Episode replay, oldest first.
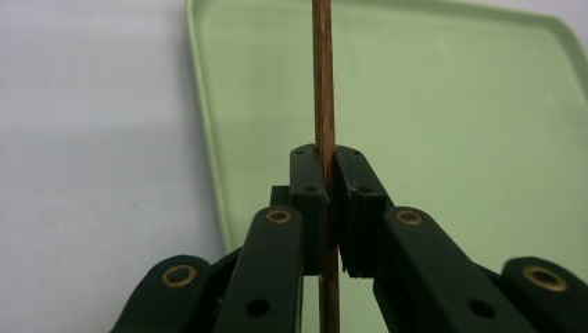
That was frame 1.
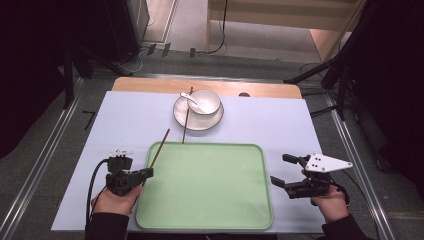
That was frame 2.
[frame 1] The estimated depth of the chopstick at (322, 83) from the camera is 10.5cm.
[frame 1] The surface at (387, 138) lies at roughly 18.7cm from the camera.
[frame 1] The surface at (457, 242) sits 18.9cm from the camera.
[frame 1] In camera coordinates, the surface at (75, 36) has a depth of 13.5cm.
